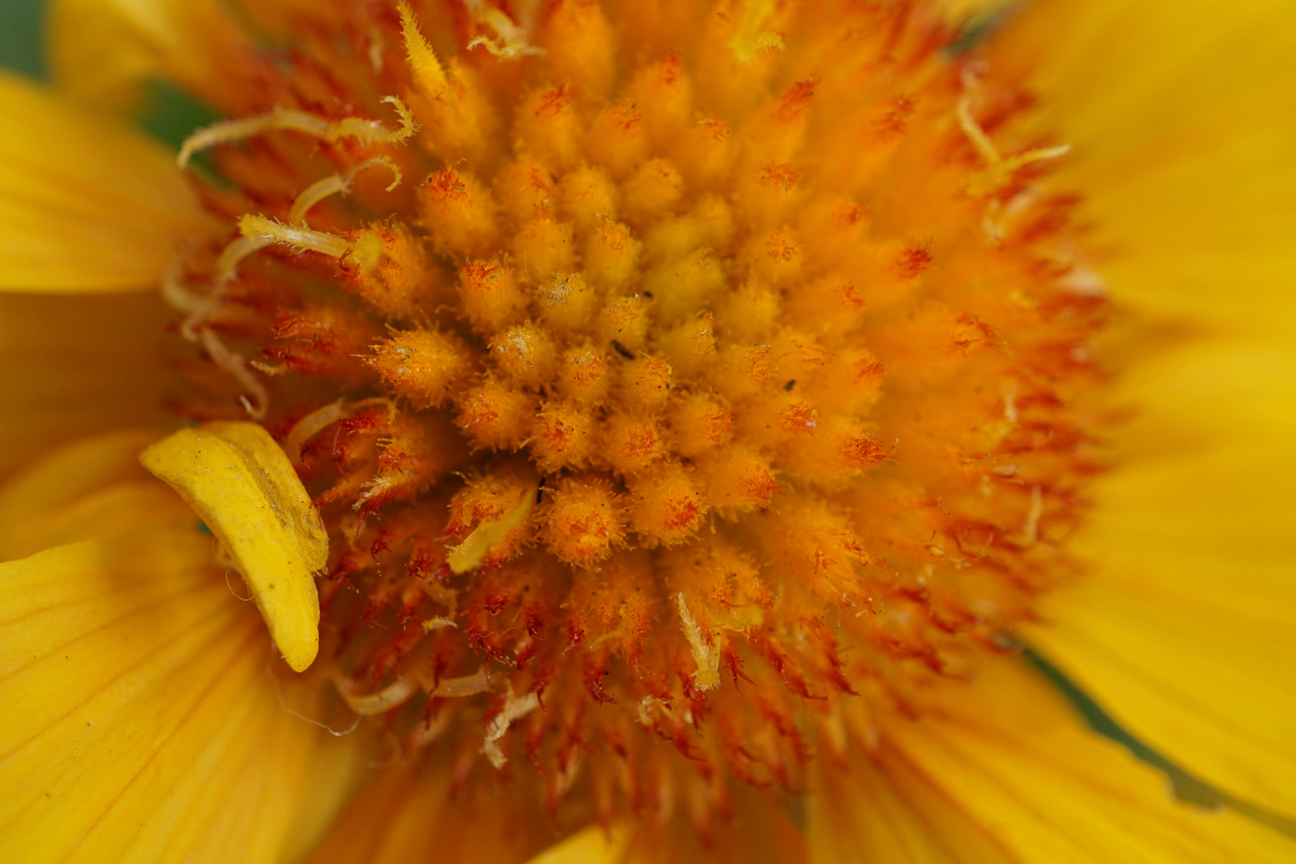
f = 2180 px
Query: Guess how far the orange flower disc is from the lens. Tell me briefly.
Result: I'd estimate 6.1 centimetres.
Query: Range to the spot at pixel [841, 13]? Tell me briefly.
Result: I'd estimate 6.7 centimetres.
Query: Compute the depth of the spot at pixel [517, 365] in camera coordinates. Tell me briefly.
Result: The spot at pixel [517, 365] sits about 5.9 centimetres away.
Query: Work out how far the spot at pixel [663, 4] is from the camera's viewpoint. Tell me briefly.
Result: About 6.5 centimetres from the camera.
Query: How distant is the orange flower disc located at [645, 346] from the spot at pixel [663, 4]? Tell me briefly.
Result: Best guess: 1.1 centimetres.
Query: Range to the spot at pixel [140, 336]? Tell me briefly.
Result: It's about 6.8 centimetres away.
